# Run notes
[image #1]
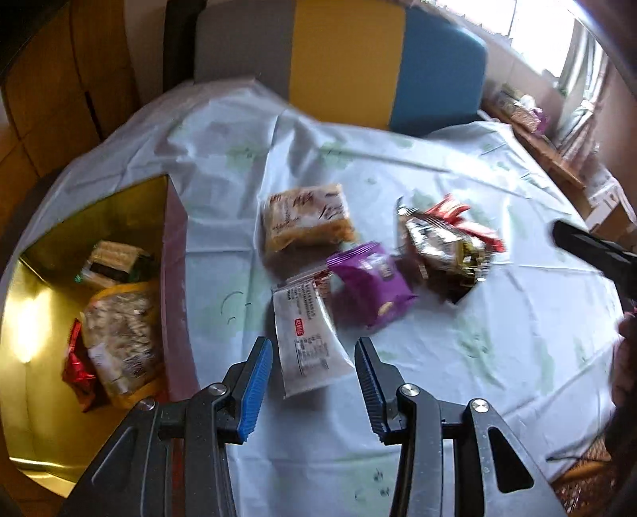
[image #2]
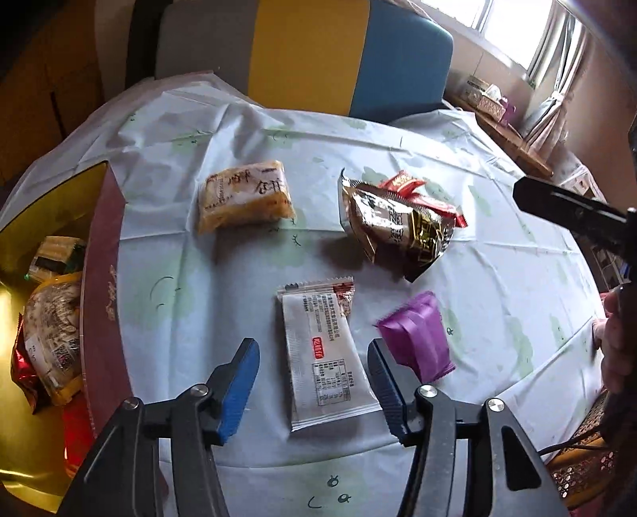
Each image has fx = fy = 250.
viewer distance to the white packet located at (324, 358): 0.141 meters
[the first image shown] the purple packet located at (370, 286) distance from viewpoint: 0.166 meters
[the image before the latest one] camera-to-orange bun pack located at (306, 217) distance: 0.205 meters
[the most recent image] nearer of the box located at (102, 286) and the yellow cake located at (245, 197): The box
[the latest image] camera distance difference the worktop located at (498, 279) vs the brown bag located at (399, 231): 0.050 meters
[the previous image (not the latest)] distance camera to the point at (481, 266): 0.186 meters
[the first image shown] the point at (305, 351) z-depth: 0.154 meters
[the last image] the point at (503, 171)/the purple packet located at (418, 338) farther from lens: The point at (503, 171)
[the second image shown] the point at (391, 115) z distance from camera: 0.753 meters
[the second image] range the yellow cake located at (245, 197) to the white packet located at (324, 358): 0.131 meters
